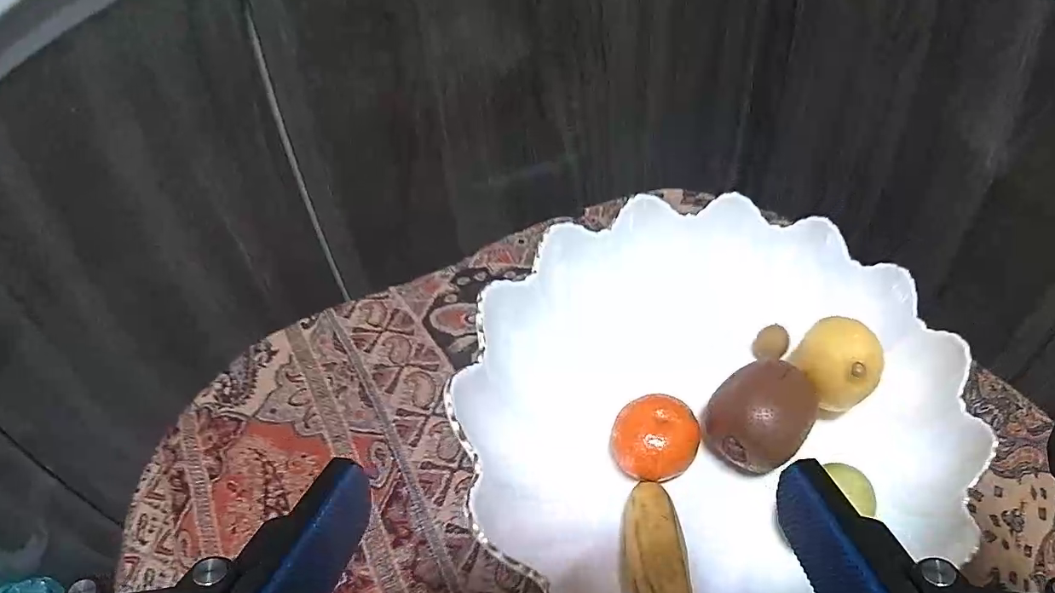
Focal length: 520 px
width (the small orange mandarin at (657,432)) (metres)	0.046
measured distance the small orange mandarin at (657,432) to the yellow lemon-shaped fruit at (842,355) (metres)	0.110
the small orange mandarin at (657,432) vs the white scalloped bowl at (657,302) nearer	small orange mandarin
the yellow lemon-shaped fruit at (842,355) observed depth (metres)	0.256
